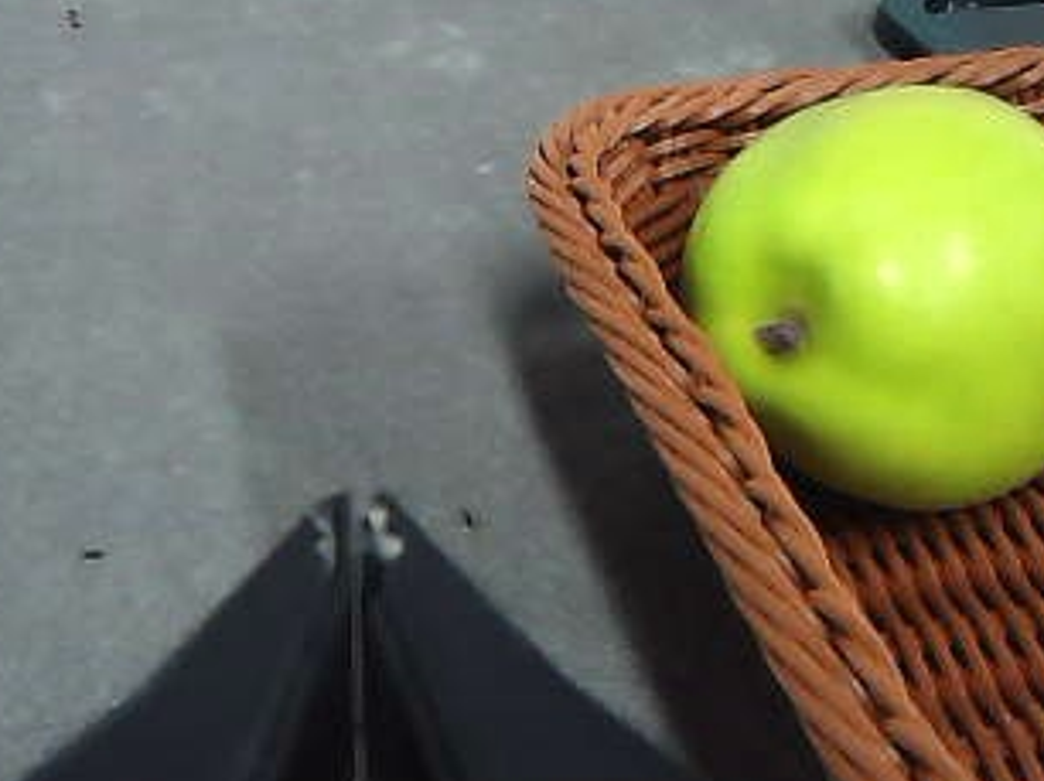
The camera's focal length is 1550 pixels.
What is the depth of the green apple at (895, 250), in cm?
25.8
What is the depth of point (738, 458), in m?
0.222
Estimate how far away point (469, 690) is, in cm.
9.5
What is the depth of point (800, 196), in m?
0.256
